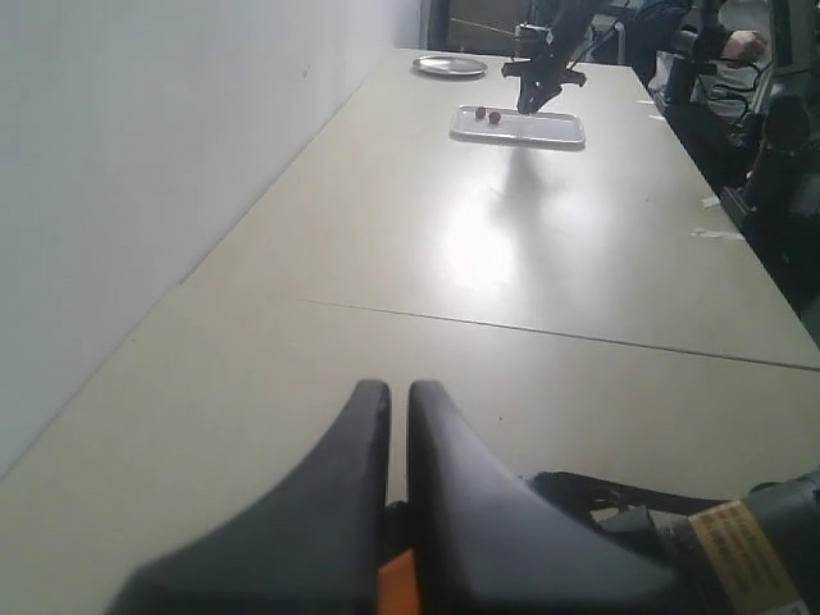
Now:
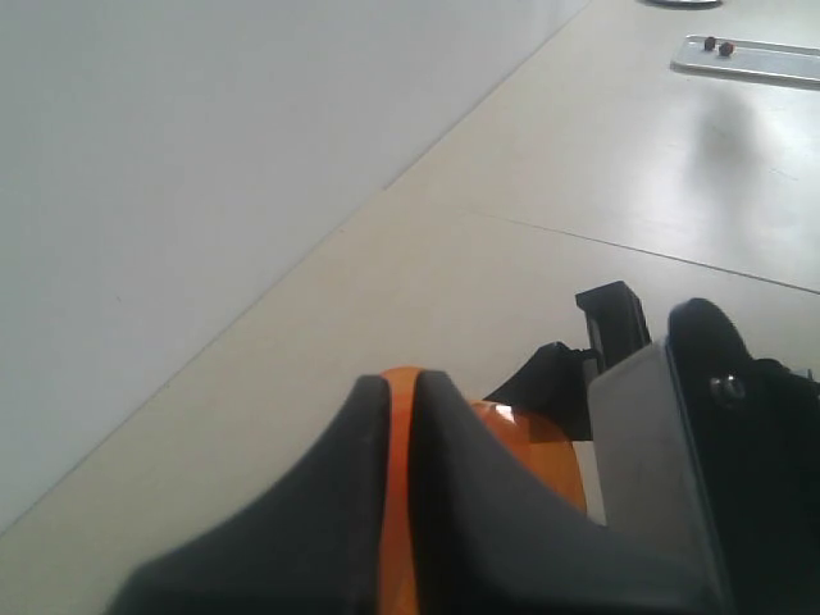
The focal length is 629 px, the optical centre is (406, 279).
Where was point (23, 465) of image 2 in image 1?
out of view
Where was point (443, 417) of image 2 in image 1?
on the gripper
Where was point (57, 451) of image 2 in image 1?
out of view
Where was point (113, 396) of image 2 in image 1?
out of view
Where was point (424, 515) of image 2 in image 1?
on the gripper
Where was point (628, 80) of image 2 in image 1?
[414, 149]
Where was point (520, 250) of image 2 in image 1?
[336, 332]
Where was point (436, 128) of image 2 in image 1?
[232, 208]
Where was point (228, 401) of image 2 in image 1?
out of view
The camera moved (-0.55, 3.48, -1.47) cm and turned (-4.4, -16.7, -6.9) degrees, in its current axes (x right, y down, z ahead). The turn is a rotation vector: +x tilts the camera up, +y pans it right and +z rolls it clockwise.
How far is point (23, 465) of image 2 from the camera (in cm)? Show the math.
In image 1: out of view, so can't triangulate
Depth: about 40.4 cm
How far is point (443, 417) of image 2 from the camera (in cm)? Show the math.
In image 1: it moves with the camera, so can't triangulate
Depth: about 9.9 cm
